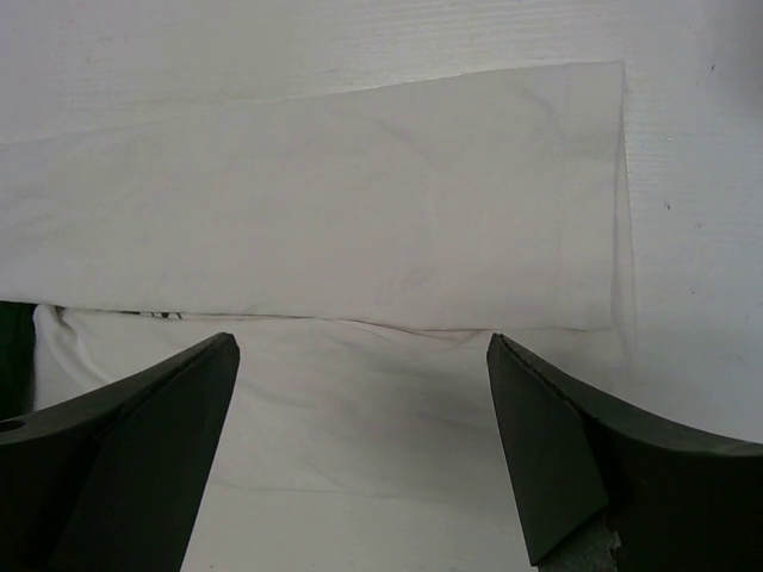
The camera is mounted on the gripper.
1. Straight-line check: does the green cloth at (x=17, y=327) lie within 10 cm of the fingertips? Yes or no?
no
2. Can you tell me whether the white cloth at (x=441, y=203) is within 6 cm of the gripper's fingertips in a straight line? Yes or no?
no
